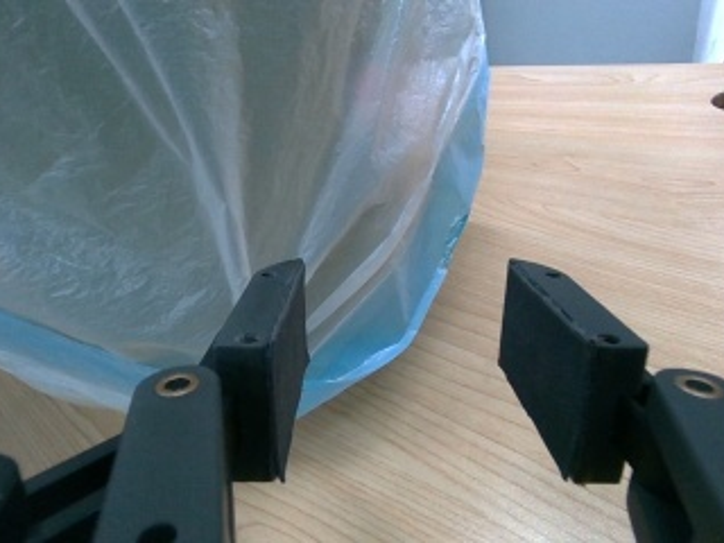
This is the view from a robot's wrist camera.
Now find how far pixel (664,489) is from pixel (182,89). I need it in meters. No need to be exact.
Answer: The distance is about 0.12 meters.
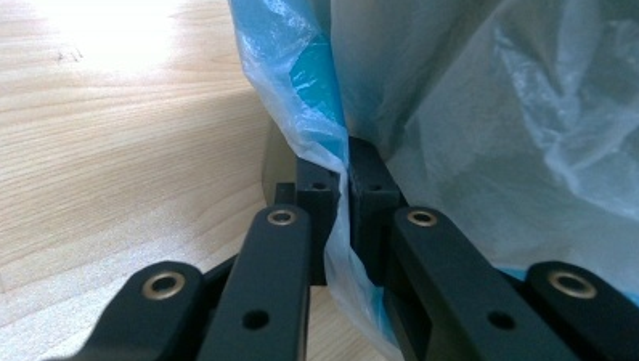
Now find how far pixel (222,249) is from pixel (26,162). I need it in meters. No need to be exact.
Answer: The distance is about 0.11 meters.
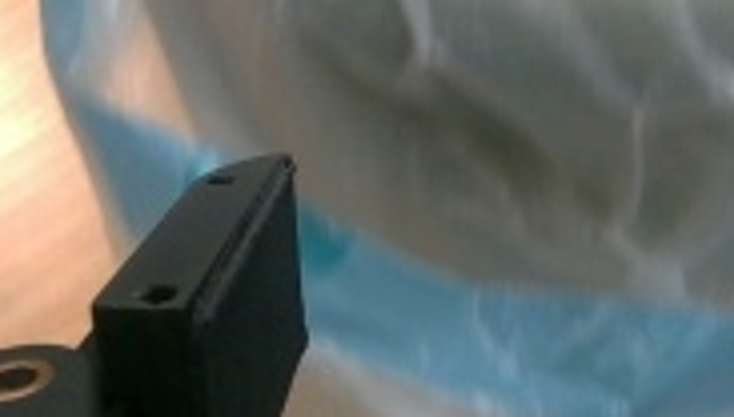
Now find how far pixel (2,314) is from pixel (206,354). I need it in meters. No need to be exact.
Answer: The distance is about 0.31 meters.
